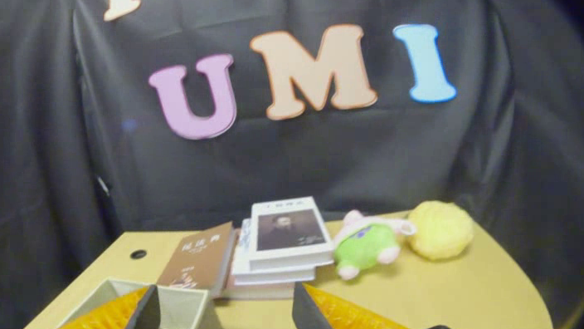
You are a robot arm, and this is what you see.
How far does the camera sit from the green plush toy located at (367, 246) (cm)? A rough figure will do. The camera is 52 cm from the green plush toy located at (367, 246).
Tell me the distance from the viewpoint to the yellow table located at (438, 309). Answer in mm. Roughly 397 mm.
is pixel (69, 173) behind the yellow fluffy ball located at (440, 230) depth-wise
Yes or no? Yes.
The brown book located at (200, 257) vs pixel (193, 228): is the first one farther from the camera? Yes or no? No.
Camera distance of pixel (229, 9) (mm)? Its depth is about 767 mm.
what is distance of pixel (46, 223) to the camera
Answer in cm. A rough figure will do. The depth is 57 cm.
